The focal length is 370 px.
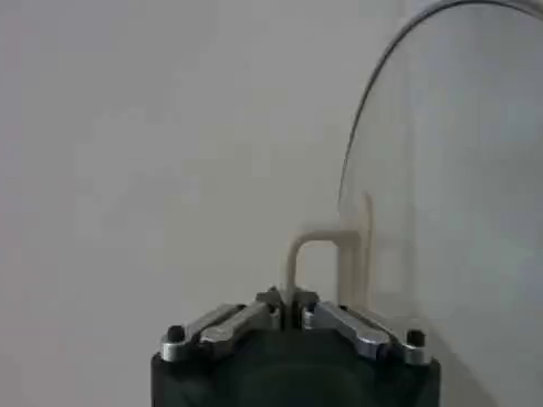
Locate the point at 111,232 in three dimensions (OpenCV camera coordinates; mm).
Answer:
(-213, 39, 481)

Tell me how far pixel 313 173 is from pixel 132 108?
247 mm

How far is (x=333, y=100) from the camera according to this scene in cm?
44.1

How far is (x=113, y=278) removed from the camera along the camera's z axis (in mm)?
485

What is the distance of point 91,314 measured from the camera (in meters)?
0.492

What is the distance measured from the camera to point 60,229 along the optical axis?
489mm

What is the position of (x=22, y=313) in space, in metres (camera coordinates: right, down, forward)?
(-0.348, 0.154, 0.503)

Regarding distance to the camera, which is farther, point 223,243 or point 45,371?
point 45,371

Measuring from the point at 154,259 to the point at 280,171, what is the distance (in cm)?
20.1

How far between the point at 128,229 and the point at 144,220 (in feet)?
0.082

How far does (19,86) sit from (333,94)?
416mm

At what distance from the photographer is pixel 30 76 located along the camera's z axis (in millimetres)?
479

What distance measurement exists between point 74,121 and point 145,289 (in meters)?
0.241

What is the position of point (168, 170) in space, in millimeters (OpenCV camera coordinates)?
(-132, -42, 468)

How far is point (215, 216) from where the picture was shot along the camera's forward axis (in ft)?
1.527

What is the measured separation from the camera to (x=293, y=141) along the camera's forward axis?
449 millimetres

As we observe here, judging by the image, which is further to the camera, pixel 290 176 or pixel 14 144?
pixel 14 144

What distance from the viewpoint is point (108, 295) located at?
1.600 ft

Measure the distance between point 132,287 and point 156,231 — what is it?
83 millimetres

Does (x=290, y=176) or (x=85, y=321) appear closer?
(x=290, y=176)

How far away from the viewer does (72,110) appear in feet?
1.562
